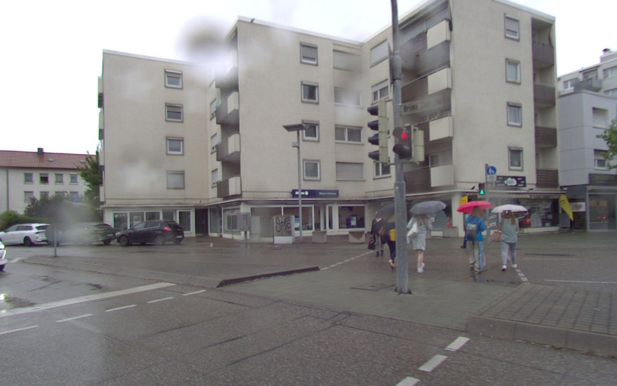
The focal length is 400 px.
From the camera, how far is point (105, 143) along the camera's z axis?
102 feet

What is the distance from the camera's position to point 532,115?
2702 centimetres

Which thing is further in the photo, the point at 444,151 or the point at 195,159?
the point at 195,159

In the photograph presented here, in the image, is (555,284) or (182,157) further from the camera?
(182,157)

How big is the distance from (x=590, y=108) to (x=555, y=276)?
2364 centimetres

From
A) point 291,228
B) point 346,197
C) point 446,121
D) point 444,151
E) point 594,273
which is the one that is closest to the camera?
point 594,273

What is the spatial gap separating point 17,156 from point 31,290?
64472 mm

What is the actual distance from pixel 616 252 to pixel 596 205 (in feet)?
51.0

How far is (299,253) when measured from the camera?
16.7 metres

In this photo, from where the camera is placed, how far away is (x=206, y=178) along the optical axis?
34.5m

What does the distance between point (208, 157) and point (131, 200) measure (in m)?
7.05

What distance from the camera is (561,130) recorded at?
91.9 ft

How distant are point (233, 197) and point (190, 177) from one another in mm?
7805

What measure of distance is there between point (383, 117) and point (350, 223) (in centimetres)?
2774

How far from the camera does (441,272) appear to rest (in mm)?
10269

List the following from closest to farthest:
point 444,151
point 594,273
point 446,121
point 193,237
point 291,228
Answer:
point 594,273
point 291,228
point 446,121
point 444,151
point 193,237

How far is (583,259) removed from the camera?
12.2m

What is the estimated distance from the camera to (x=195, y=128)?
34.4m

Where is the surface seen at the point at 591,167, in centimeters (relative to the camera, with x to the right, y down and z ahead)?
(1872, -161, 2702)

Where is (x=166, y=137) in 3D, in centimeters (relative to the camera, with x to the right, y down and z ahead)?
(-1180, -446, 3319)

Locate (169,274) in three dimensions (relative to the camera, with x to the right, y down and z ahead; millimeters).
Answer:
(-3245, 1834, 9197)

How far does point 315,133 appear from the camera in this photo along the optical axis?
29.4 m

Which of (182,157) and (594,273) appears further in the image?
(182,157)
